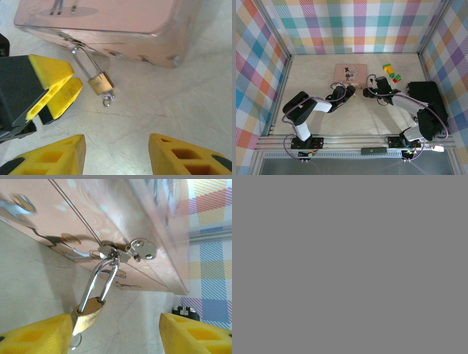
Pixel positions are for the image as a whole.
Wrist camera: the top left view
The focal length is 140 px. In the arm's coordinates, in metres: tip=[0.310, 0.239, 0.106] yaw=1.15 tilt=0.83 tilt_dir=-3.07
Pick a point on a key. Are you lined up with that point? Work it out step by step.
Key: pixel (107, 98)
Going straight down, the gripper lands at: (151, 133)
Error right in the picture ~ -0.063 m
Error up in the picture ~ 0.047 m
Picture right, in the arm's axes = (cos(yaw), sin(yaw)) = (cos(1.15), sin(1.15)) = (0.408, 0.913)
Picture up, in the arm's axes = (-sin(yaw), cos(yaw)) = (-0.913, 0.408)
Move = error right * picture right + error up * picture up = -0.063 * (0.408, 0.913) + 0.047 * (-0.913, 0.408) = (-0.069, -0.038) m
Goal = tip + move = (0.310, 0.239) + (-0.069, -0.038) = (0.241, 0.201) m
Distance to move = sqrt((-0.069)**2 + (-0.038)**2) = 0.079 m
Lined up (within 0.02 m)? 0.079 >= 0.02, so no
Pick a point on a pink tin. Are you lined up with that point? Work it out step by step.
Pink tin: pixel (109, 18)
Going straight down, the gripper lands at: (151, 133)
Error right in the picture ~ -0.008 m
Error up in the picture ~ 0.102 m
Picture right, in the arm's axes = (cos(yaw), sin(yaw)) = (cos(1.15), sin(1.15)) = (0.408, 0.913)
Picture up, in the arm's axes = (-sin(yaw), cos(yaw)) = (-0.913, 0.408)
Move = error right * picture right + error up * picture up = -0.008 * (0.408, 0.913) + 0.102 * (-0.913, 0.408) = (-0.096, 0.034) m
Goal = tip + move = (0.310, 0.239) + (-0.096, 0.034) = (0.214, 0.273) m
Distance to move = sqrt((-0.096)**2 + 0.034**2) = 0.102 m
Lined up (within 0.02 m)? 0.102 >= 0.02, so no
